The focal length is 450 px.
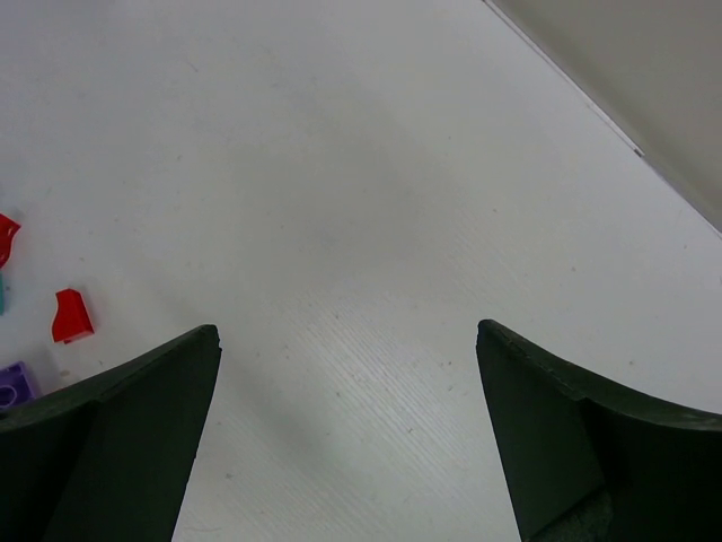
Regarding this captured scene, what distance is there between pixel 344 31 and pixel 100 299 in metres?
0.305

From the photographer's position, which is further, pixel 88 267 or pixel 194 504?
pixel 88 267

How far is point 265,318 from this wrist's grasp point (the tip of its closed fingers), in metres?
0.191

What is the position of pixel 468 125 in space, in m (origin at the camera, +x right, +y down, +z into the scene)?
(0.095, -0.134, 0.402)

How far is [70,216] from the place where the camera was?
0.318 metres

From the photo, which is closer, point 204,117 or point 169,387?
point 169,387

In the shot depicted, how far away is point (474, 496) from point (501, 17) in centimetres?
44.9

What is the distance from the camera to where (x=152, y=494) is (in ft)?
0.331

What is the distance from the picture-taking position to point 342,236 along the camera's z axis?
0.354m

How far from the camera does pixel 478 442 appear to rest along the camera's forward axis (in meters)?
0.336

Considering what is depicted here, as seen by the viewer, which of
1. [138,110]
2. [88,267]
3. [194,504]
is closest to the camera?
[194,504]

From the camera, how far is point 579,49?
17.20 inches

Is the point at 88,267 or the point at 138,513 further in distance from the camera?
the point at 88,267

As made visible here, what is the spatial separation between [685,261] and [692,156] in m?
0.105

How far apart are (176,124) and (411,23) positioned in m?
0.237

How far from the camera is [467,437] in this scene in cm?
33.5

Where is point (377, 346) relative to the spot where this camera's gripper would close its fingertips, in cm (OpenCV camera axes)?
(1.6, 3.5, 18.9)

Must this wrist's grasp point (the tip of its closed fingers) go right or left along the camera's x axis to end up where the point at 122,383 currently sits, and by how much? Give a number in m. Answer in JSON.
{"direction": "left", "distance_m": 0.046}

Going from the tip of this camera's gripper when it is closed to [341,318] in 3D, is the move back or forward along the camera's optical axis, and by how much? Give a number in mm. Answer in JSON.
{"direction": "forward", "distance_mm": 189}

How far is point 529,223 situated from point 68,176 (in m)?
0.370

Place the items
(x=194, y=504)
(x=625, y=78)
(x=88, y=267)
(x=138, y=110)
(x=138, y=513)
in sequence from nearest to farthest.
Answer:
(x=138, y=513) < (x=194, y=504) < (x=88, y=267) < (x=138, y=110) < (x=625, y=78)

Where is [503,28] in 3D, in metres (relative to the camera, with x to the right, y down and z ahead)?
(0.139, -0.243, 0.438)

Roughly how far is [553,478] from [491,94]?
39.6 cm

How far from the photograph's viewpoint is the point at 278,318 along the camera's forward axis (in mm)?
329

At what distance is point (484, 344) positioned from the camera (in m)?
0.140

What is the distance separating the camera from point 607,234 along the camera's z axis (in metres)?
0.403

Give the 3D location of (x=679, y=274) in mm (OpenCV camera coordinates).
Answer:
(293, 1, 408)
